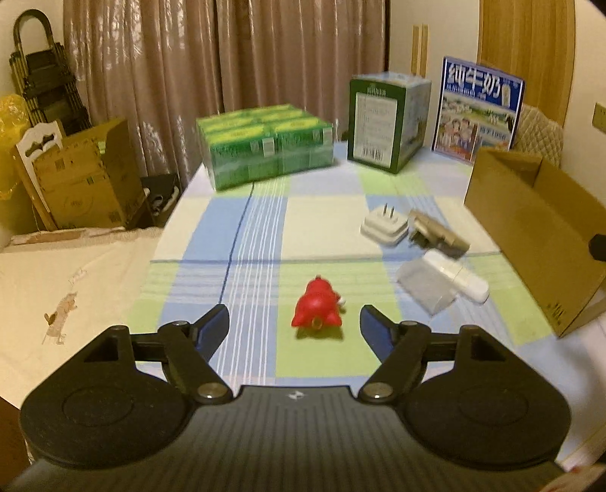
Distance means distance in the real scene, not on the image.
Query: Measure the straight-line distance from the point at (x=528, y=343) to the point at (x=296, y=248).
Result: 358 millimetres
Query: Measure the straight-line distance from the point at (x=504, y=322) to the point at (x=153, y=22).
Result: 1814 millimetres
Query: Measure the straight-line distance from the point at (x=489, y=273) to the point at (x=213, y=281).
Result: 405 millimetres
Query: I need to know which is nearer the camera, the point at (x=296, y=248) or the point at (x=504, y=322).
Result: The point at (x=504, y=322)
